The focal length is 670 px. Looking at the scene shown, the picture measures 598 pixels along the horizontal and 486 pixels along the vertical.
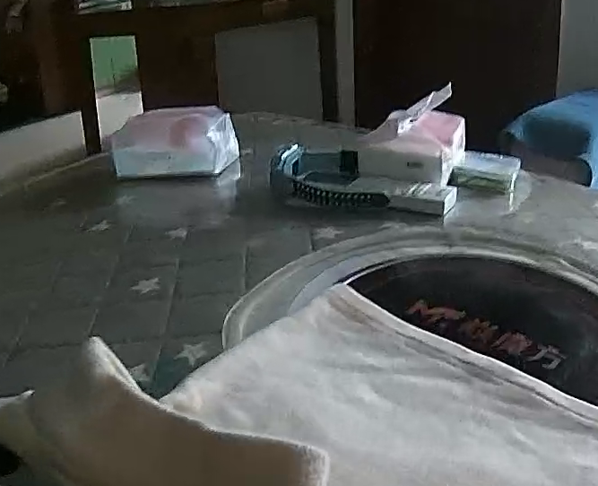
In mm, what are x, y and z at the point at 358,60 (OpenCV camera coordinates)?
(248, -792, 2775)

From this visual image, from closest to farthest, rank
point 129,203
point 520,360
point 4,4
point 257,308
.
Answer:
point 520,360
point 257,308
point 129,203
point 4,4

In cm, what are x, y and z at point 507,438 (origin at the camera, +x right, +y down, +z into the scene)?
(11.2, 10.1, 33.2)

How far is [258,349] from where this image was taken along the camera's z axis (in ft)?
1.303

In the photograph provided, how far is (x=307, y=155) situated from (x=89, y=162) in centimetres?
30.3

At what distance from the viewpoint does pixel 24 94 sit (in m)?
4.518

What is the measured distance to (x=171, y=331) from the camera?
0.443 meters

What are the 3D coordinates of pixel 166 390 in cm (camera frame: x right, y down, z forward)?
(-7.9, 8.6, 38.2)

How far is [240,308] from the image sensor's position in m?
0.472

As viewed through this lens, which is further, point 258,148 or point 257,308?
point 258,148

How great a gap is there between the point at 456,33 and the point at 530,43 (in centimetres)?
33.2

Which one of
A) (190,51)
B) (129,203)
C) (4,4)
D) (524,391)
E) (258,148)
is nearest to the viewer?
(524,391)

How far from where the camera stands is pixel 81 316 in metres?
0.471

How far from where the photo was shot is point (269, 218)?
62.0 cm

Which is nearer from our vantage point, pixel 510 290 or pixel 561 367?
pixel 561 367

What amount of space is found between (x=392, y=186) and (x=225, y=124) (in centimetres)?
22.8

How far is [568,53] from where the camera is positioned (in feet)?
7.103

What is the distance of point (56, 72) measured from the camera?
4.294m

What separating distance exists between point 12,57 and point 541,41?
12.193ft

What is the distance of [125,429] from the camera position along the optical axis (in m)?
0.173

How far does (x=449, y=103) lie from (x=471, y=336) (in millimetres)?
2415

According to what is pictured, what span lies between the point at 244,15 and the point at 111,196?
1.902m

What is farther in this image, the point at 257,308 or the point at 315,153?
the point at 315,153
